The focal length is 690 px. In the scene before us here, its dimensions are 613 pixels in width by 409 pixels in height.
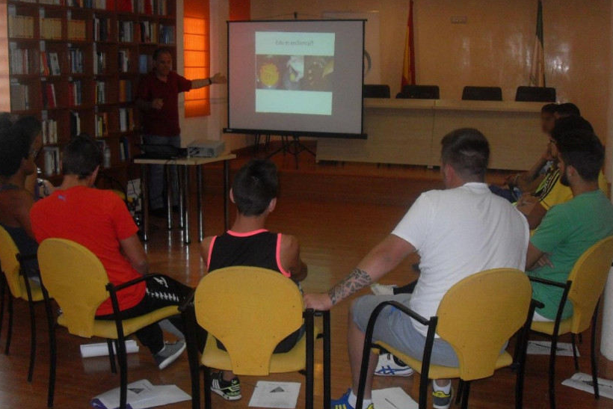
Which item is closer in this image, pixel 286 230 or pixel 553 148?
pixel 553 148

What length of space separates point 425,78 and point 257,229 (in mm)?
9892

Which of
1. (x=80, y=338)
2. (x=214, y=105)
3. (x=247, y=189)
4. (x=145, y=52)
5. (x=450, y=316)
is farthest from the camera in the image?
(x=214, y=105)

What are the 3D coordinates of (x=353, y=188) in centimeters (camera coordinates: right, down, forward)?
(57, -19, 823)

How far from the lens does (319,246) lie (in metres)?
6.05

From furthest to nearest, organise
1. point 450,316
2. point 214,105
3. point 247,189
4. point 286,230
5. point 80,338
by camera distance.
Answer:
point 214,105
point 286,230
point 80,338
point 247,189
point 450,316

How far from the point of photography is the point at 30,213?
319 cm

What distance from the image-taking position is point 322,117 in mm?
8376

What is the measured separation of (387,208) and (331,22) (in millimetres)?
2298

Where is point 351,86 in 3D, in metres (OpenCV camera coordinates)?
(0.54, -1.40, 8.21)

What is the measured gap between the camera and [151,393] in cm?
317

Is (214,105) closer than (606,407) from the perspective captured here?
No

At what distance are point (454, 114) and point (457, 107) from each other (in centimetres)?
16

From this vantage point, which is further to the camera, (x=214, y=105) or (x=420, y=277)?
(x=214, y=105)

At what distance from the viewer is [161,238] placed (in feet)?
20.6

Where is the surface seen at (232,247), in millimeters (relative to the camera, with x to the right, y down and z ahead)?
(-291, 166, 2690)

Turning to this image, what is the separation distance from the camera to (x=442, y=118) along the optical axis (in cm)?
846

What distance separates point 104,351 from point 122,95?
179 inches

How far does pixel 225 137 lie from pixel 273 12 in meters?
2.89

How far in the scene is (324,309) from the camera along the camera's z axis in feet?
8.13

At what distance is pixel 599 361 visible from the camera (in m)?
3.62

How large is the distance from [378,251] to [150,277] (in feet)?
3.28

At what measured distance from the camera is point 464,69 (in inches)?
470
